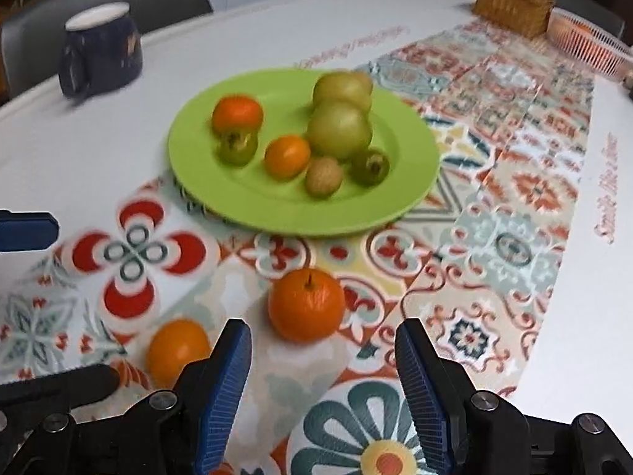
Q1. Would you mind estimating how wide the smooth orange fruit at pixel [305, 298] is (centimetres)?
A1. About 4 centimetres, judging by the image.

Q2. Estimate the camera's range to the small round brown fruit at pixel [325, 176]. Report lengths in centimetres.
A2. Depth: 26 centimetres.

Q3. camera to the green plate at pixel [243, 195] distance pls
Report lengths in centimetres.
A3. That's 25 centimetres.

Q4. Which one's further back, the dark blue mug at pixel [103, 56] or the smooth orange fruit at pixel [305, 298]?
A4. That would be the dark blue mug.

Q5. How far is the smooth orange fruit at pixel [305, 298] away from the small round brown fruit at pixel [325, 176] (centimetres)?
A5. About 10 centimetres apart.

